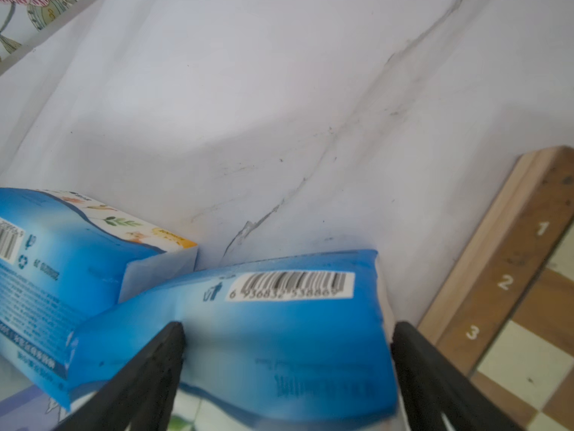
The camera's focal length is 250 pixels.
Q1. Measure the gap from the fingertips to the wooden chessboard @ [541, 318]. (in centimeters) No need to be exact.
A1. That's about 11 centimetres.

